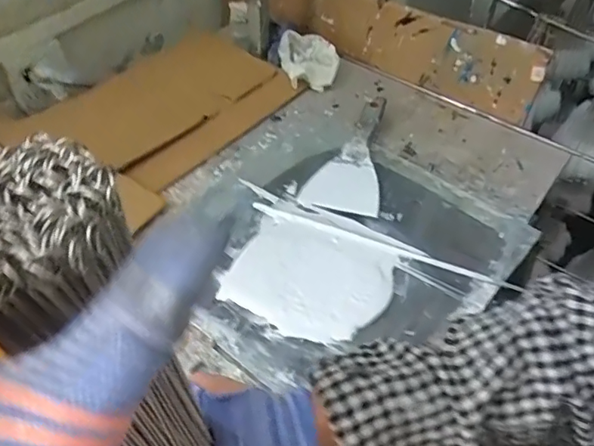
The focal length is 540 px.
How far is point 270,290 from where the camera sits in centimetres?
56.6

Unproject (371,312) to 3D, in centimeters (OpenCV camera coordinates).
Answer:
(7.6, 9.1, 54.8)

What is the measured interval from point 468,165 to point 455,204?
81 millimetres

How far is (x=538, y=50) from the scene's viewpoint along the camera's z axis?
0.69 m

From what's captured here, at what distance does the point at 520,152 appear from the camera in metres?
0.73

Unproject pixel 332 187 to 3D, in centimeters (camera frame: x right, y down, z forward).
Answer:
(4.3, -4.3, 65.3)

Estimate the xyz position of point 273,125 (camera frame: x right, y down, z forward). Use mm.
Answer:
(-33, -136, 750)

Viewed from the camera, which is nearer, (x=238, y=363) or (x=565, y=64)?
(x=238, y=363)

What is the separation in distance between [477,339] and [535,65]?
0.47 meters

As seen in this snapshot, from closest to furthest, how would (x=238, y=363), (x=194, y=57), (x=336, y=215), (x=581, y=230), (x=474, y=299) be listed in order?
(x=238, y=363) < (x=474, y=299) < (x=336, y=215) < (x=194, y=57) < (x=581, y=230)

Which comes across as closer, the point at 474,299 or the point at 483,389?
the point at 483,389

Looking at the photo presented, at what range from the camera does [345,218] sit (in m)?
0.63

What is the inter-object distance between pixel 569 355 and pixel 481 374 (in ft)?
0.20

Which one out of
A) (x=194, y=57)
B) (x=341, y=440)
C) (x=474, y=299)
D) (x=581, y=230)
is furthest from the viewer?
(x=581, y=230)

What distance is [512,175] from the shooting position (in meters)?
0.70

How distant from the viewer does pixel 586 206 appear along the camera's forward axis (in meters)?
1.36

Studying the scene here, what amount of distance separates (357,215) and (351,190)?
3.7 cm

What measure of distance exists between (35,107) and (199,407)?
605 millimetres

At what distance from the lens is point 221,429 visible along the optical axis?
32.7cm

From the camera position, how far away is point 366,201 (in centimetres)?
64.3

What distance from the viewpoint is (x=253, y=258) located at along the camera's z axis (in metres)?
0.59

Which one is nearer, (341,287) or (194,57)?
(341,287)

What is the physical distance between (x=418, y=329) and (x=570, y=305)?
19.4cm
